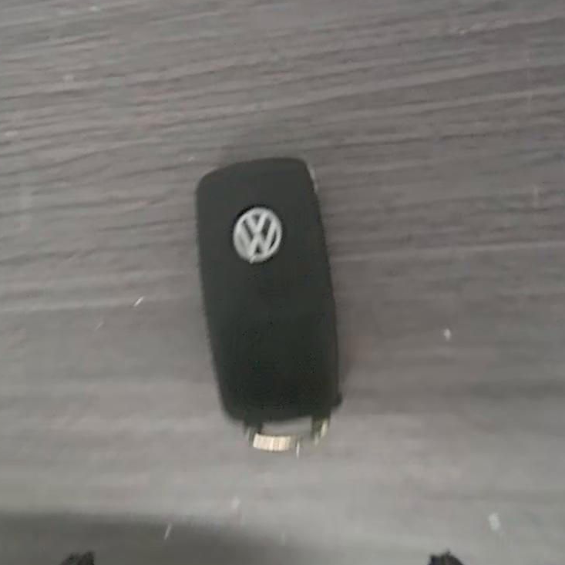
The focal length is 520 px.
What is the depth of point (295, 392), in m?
0.129
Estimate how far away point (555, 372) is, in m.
0.134
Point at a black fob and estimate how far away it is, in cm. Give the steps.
Location: (259, 224)
Endpoints: (249, 161), (290, 449)
Apparent span = √((290 - 249)² + (449 - 161)²) = 291 px
Real span ≈ 7.3 cm
Depth = focal length · real span / apparent span = 520 · 7.3 / 291 = 13.0 cm
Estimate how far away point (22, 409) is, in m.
0.160
